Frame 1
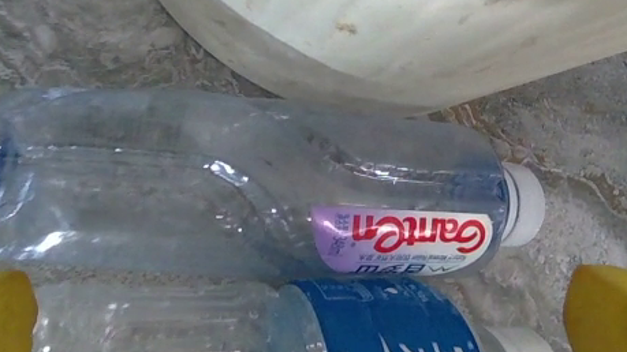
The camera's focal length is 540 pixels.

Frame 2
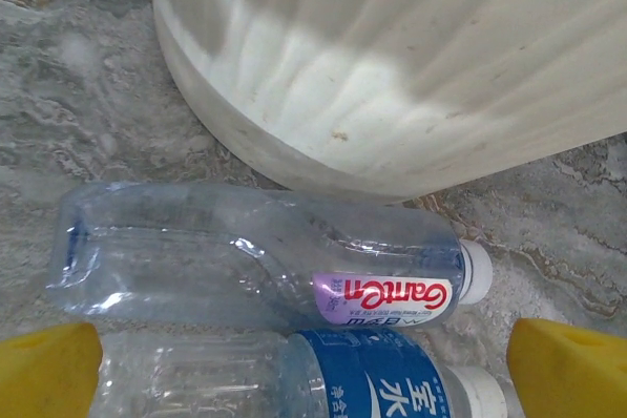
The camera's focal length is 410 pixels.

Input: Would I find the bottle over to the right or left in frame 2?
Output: Left
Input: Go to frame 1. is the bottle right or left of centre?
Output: Left
